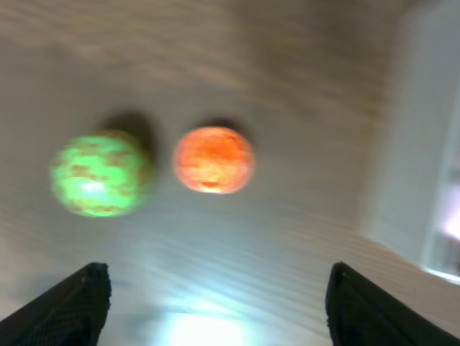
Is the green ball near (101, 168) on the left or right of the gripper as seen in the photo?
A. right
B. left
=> B. left
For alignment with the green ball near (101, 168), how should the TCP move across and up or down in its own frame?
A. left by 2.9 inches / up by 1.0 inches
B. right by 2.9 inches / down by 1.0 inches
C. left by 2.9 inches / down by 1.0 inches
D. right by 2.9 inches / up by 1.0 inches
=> C. left by 2.9 inches / down by 1.0 inches
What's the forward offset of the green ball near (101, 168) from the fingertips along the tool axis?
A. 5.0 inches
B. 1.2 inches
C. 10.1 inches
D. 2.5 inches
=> A. 5.0 inches
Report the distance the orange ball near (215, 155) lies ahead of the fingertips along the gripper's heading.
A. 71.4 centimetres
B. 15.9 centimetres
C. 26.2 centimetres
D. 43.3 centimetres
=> B. 15.9 centimetres
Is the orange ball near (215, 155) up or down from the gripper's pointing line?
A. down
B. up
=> A. down
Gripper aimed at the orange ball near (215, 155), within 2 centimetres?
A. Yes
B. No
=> B. No
